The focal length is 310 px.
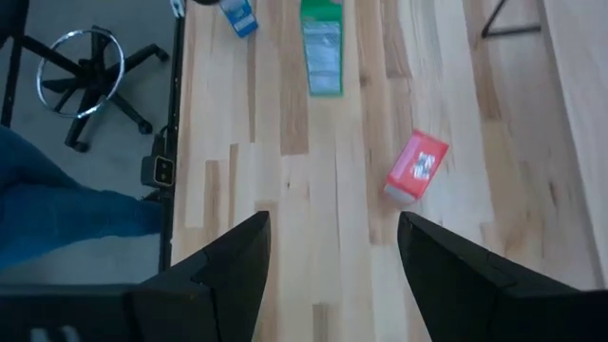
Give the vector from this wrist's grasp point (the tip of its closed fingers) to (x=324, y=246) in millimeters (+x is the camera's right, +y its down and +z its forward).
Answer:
(13, 91, 356)

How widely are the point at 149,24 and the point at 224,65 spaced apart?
1429mm

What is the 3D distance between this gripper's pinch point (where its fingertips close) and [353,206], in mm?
367

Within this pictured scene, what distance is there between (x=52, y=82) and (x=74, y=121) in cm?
28.6

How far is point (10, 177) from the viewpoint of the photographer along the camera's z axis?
0.75 meters

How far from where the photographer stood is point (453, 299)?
73 mm

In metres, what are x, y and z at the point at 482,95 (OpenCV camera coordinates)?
(0.267, -0.121, 0.471)

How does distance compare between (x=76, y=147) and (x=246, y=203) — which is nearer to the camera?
(x=246, y=203)

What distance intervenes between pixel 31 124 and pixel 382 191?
2005 mm

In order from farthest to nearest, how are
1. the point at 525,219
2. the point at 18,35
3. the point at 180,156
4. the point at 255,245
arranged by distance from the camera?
the point at 18,35
the point at 180,156
the point at 525,219
the point at 255,245

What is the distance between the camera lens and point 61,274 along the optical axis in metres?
1.42

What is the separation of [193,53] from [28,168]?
1.988ft

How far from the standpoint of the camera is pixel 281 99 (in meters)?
0.52

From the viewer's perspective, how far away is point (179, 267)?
0.215 feet

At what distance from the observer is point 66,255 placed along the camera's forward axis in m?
1.44

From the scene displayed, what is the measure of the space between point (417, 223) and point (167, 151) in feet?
1.71

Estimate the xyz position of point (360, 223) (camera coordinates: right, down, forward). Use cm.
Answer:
(7.8, 7.5, 46.3)

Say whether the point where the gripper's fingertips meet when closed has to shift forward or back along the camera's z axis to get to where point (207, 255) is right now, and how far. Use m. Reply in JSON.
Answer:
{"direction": "back", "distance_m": 0.038}

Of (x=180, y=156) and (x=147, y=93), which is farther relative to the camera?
(x=147, y=93)

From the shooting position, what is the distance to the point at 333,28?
0.31 m

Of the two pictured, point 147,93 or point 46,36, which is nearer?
point 147,93

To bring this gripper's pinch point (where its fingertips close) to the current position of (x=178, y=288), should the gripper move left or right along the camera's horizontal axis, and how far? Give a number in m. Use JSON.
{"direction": "left", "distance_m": 0.035}

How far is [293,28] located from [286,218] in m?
0.34

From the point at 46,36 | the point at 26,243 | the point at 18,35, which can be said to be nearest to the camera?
the point at 26,243

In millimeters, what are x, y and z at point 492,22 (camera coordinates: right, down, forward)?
(296, -244, 490)

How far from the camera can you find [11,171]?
2.480ft

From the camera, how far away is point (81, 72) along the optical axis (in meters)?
1.45
